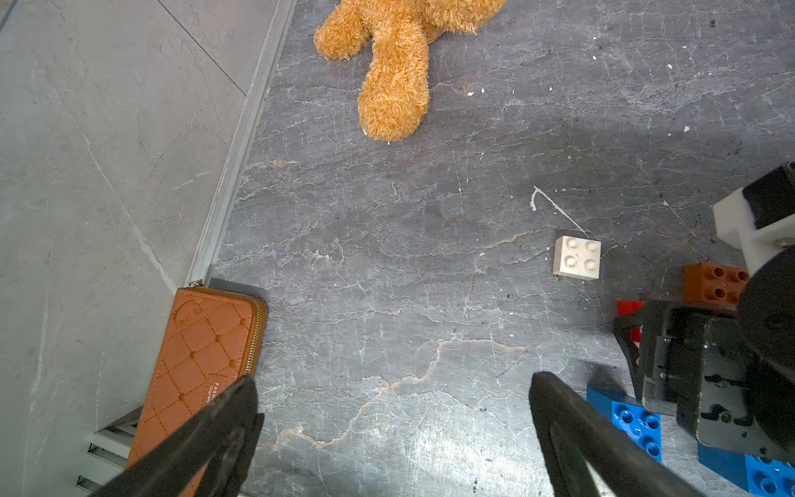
Which lateral side of the fingertips, as seen in the photo, is the brown wallet seen at (216, 322) on?
=> Left.
If the brown wallet seen at (216, 322) stays put, which way does the blue brick seen at (636, 421) go to reach it, right or left?
=> Left.
Down or up: in the picture, where is the brown wallet seen at (216, 322) compared with the blue brick seen at (636, 421)?
=> Up.
i'm wondering: would 0.4 m forward take the fingertips past the brown wallet seen at (216, 322)? Yes or no?
=> Yes.
